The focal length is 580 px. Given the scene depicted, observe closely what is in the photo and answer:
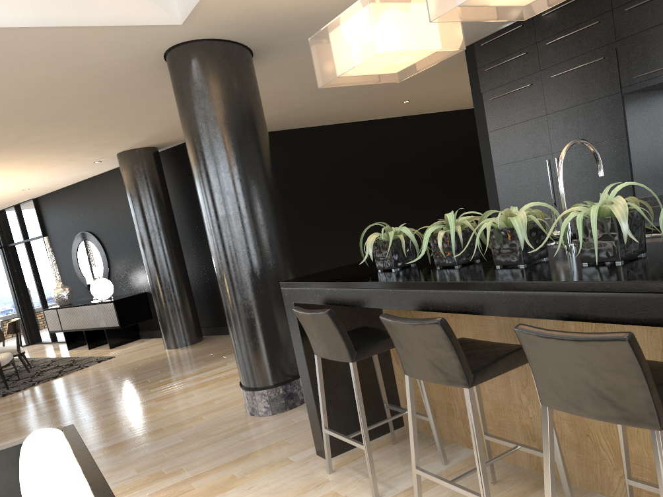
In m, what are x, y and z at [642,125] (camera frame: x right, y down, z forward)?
(2.51, -0.98, 4.81)

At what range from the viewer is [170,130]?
712 cm

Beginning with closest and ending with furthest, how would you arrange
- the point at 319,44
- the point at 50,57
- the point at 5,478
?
the point at 5,478, the point at 319,44, the point at 50,57

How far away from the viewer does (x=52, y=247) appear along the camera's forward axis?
10.7 metres

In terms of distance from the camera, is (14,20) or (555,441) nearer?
(555,441)

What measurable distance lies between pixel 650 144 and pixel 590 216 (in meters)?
3.64

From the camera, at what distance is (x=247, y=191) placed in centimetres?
429

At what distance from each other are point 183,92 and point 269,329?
1.79 metres

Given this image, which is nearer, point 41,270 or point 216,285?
point 216,285

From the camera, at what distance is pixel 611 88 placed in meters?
4.75

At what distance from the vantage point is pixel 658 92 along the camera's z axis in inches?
194

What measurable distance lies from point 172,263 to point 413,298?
20.3ft

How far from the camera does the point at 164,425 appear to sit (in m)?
4.59

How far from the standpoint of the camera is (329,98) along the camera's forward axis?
714 cm

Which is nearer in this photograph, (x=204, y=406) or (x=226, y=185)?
(x=226, y=185)

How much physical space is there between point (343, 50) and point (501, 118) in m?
3.25

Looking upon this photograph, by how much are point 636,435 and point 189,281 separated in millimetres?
7170

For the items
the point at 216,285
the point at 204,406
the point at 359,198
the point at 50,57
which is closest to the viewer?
the point at 50,57

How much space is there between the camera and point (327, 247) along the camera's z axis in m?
9.08

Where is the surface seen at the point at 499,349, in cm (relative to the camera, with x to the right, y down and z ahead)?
(66, 40, 227)

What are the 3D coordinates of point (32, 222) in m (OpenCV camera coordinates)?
(-5.59, -0.49, 10.98)

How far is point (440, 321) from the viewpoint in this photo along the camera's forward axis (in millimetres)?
2027

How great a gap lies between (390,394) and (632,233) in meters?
2.05
